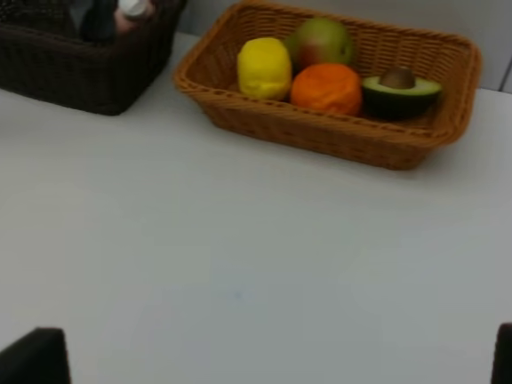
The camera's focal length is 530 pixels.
Query: In a straight line, how far is the tan basket located at column 339, row 141 from the fingertips in millimeters? Answer in JSON.
Result: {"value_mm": 432}
